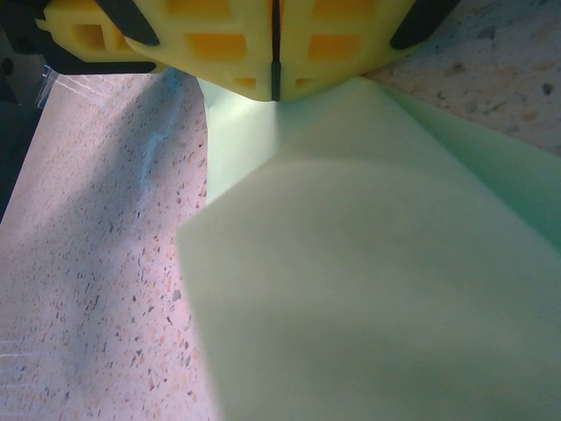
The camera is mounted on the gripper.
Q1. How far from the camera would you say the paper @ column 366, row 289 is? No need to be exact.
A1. 6 centimetres.

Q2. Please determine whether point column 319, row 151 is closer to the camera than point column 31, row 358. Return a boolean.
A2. True

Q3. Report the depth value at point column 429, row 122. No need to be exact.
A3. 6 centimetres.

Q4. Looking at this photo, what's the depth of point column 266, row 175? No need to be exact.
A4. 9 centimetres.

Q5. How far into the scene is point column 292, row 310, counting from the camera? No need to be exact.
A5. 7 centimetres.

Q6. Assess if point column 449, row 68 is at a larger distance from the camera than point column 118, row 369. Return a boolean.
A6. False

